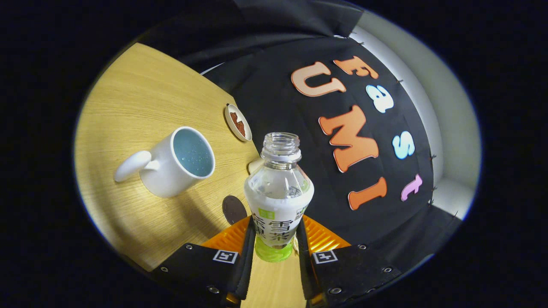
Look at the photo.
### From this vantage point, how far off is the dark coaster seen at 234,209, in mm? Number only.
319

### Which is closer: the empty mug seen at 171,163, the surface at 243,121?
empty mug seen at 171,163

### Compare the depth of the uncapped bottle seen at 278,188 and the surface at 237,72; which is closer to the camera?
uncapped bottle seen at 278,188

